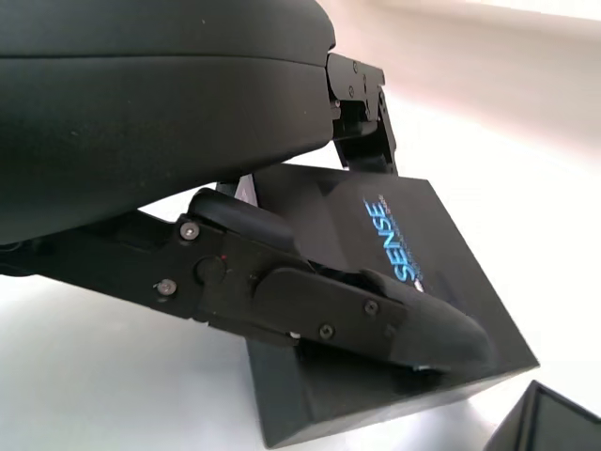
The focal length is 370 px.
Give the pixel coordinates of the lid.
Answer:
(351,222)

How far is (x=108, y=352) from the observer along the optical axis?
129mm

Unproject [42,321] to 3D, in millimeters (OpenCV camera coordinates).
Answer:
(-94, 37, 134)

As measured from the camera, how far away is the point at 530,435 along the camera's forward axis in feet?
0.308

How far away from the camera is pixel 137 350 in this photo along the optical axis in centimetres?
13.1

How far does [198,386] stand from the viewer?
0.125 metres

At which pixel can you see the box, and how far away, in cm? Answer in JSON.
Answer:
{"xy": [554, 422], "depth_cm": 9.9}

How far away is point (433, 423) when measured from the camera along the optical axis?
13.1 cm

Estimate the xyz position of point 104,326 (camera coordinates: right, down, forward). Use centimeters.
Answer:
(-7.3, 3.9, 13.6)

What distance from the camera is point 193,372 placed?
130 mm

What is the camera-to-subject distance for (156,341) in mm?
136

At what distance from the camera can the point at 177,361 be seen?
0.131 m
